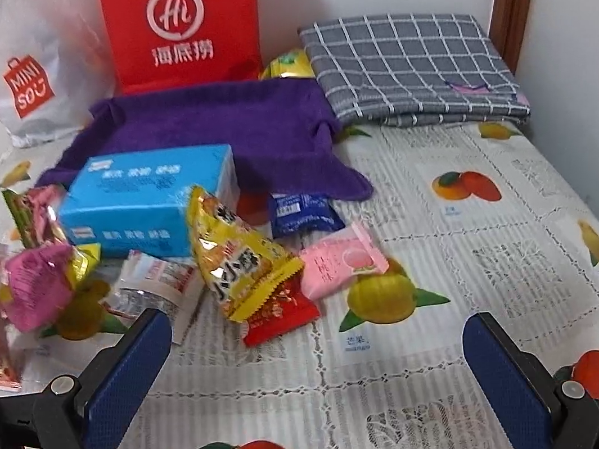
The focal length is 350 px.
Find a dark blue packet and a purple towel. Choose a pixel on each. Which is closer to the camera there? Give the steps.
Dark blue packet: pixel (302, 213), depth ≈ 29.8 cm
Purple towel: pixel (220, 128), depth ≈ 43.7 cm
Comparison: 29.8 < 43.7
Closer: dark blue packet
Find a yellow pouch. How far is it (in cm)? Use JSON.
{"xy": [234, 262], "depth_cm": 21.7}
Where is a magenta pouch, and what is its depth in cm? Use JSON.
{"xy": [35, 290], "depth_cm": 18.9}
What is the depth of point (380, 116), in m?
0.425
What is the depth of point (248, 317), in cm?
22.5
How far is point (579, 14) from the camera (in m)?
0.373
